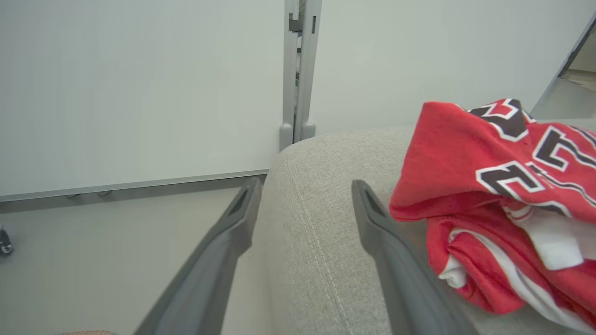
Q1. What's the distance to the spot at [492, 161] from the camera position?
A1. About 136mm

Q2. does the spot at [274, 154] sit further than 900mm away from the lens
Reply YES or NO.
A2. NO

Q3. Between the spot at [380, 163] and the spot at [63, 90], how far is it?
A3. About 657mm

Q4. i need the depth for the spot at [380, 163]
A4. About 315mm

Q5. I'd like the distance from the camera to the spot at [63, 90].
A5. About 469mm

